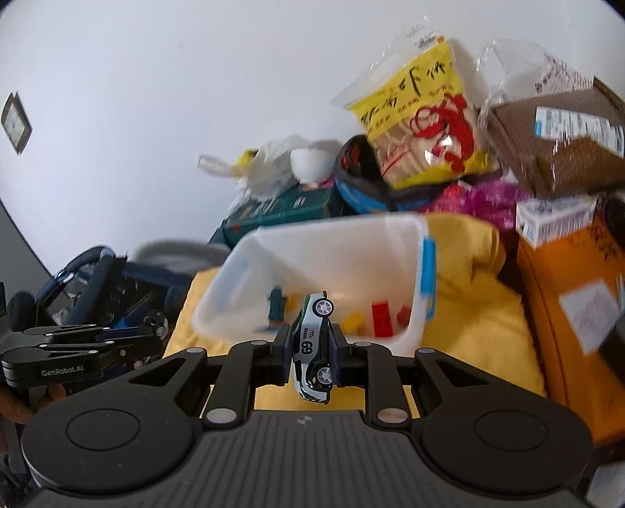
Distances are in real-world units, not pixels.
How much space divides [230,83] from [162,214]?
54.9cm

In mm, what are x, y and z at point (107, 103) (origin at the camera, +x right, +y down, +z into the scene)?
(-625, -491, 635)

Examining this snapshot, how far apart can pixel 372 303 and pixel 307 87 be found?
1.540 ft

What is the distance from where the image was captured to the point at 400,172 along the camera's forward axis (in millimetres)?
480

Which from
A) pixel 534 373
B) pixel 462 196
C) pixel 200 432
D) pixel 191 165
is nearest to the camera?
pixel 200 432

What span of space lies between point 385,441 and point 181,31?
80.2cm

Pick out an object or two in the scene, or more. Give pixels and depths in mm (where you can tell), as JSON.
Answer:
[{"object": "teal toy", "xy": [276, 303], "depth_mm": 467}, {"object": "orange box", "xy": [566, 305]}, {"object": "yellow brick", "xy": [352, 321], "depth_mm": 394}]

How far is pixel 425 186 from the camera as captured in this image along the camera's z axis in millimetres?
461

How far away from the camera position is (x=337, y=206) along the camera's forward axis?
0.557 meters

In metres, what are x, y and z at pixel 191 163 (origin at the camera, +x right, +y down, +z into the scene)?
(-0.344, -0.289, 0.764)

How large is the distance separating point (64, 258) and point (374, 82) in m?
1.653

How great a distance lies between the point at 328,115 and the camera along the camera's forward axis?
0.591 m

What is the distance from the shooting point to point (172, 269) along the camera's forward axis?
1149 mm

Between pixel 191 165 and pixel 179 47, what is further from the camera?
pixel 191 165

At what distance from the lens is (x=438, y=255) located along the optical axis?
14.76 inches

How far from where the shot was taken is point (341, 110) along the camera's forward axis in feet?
1.883

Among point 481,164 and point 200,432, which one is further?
point 481,164

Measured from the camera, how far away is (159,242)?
3.411ft
